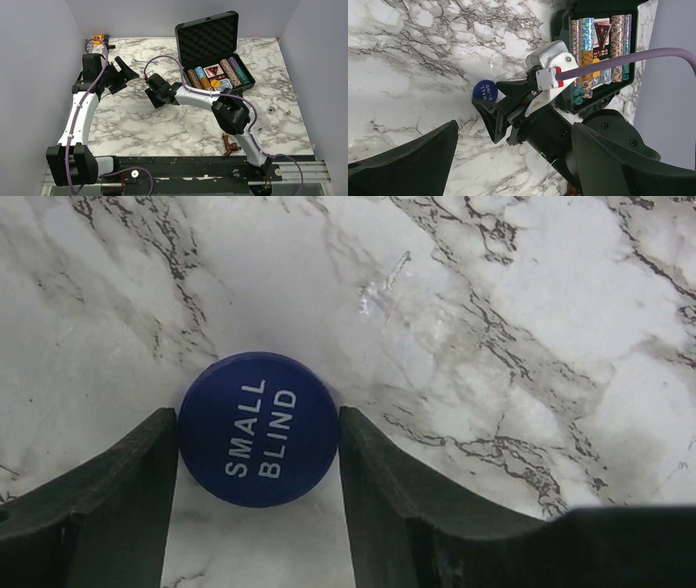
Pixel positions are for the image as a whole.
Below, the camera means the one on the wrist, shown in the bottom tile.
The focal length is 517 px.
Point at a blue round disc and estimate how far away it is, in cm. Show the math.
Pixel: (258, 424)
Opposite edges: (258, 352), (258, 507)
Span in pixels = 507 − 352 = 155 px
True span ≈ 4.7 cm
Depth = focal length × true span ÷ span in pixels = 517 × 4.7 ÷ 155 = 15.7 cm
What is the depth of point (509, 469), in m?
0.159
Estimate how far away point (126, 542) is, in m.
0.093
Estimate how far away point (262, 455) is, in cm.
14.9
